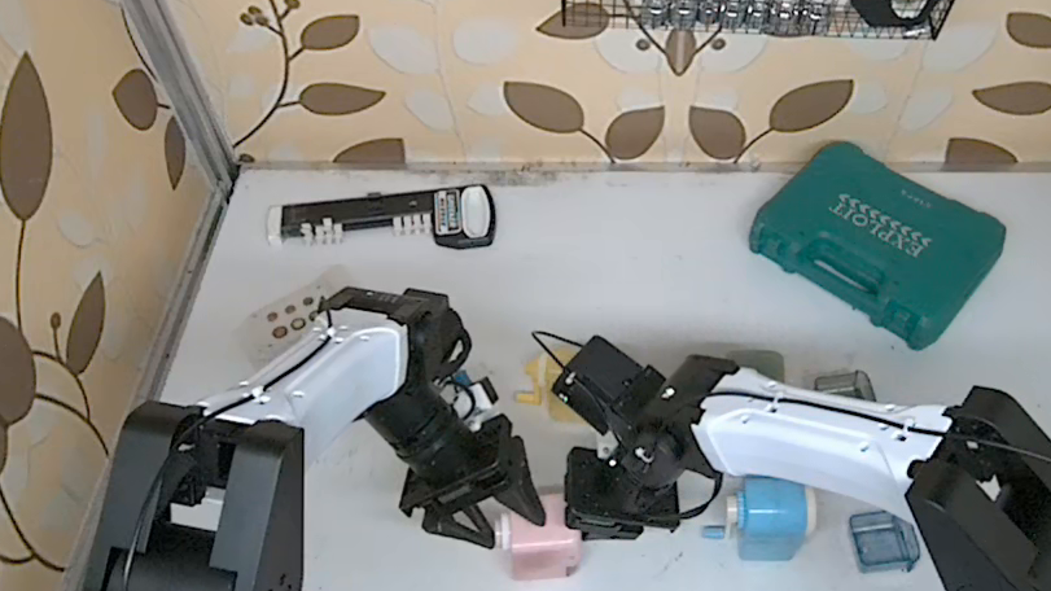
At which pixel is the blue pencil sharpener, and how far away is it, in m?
(775, 517), 0.848 m
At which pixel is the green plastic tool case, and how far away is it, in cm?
(910, 253), 107.2 cm
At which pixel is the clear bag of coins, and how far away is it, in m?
(271, 327), 1.037 m
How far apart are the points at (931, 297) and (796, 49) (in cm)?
33.1
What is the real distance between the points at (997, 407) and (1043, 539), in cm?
7.7
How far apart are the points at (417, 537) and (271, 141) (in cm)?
64.0
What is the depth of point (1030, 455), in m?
0.548
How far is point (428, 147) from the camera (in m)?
1.236
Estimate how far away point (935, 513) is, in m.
0.509
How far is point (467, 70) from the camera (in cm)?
115.1
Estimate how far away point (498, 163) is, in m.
1.256
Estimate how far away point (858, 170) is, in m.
1.181
